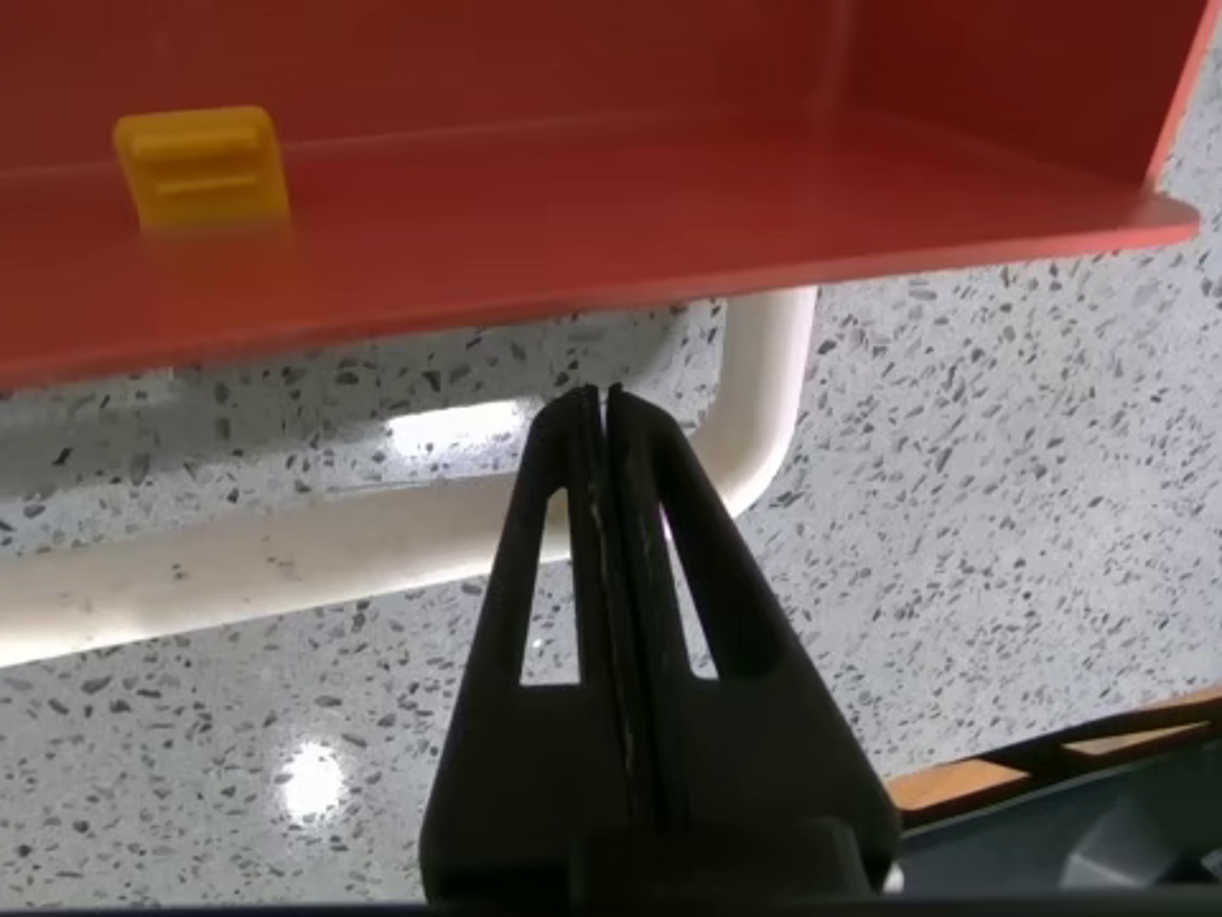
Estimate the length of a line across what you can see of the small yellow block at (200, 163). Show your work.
Actual size ≈ 1.3 cm
Edge pixels: (195, 111), (208, 233)
Size in pixels = √((208 - 195)² + (233 - 111)²) = 123 px
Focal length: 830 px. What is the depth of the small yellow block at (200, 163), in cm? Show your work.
Distance = focal length × actual size / size in pixels = 830 × 1.3 / 123 = 8.8 cm
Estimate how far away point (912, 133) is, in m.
0.112
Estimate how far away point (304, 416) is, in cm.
13.7
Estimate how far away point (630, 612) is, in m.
0.087
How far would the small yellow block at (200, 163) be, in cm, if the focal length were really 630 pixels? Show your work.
Distance = focal length × actual size / size in pixels = 630 × 1.3 / 123 = 6.7 cm
